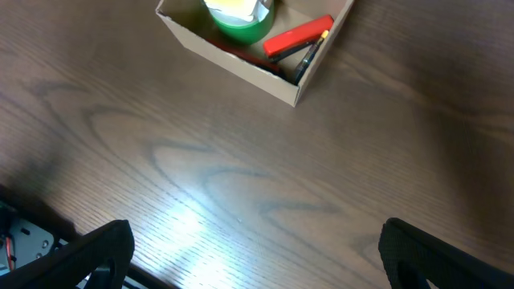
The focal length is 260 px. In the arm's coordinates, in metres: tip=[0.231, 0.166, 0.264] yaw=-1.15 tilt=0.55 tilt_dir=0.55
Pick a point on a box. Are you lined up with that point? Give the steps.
Box: pixel (185, 15)
Spot straight below the gripper: (270, 190)
Offset right in the picture ≈ -0.113 m
Offset up in the picture ≈ 0.232 m
Picture right, in the arm's axes = (cos(yaw), sin(yaw)) = (cos(-1.15), sin(-1.15)) = (0.408, -0.913)
Picture up, in the arm's axes = (-sin(yaw), cos(yaw)) = (0.913, 0.408)
Move = offset right * picture right + offset up * picture up = -0.113 * (0.408, -0.913) + 0.232 * (0.913, 0.408) = (0.166, 0.198) m
New position = tip + move = (0.231, 0.166) + (0.166, 0.198) = (0.397, 0.364) m
Distance to move = sqrt(0.166^2 + 0.198^2) = 0.258 m
Lined up (within 0.02 m)? 0.258 >= 0.02, so no
